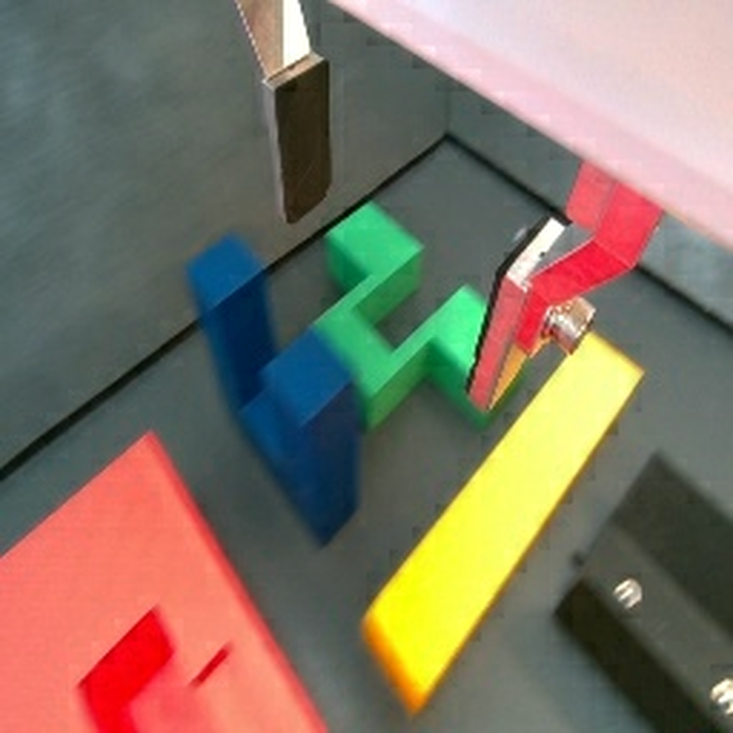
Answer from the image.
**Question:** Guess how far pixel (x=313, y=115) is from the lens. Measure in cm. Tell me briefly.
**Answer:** Pixel (x=313, y=115) appears at a camera distance of 15.3 centimeters.

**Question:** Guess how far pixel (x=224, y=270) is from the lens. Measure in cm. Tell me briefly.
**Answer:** Pixel (x=224, y=270) appears at a camera distance of 22.5 centimeters.

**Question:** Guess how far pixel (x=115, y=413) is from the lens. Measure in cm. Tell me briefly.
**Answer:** Pixel (x=115, y=413) appears at a camera distance of 30.5 centimeters.

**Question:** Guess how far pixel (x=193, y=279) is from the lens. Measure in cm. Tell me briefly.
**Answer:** Pixel (x=193, y=279) appears at a camera distance of 22.3 centimeters.

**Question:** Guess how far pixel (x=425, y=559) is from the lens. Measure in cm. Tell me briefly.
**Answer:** Pixel (x=425, y=559) appears at a camera distance of 21.9 centimeters.

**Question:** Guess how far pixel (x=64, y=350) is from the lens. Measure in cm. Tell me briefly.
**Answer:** Pixel (x=64, y=350) appears at a camera distance of 29.2 centimeters.

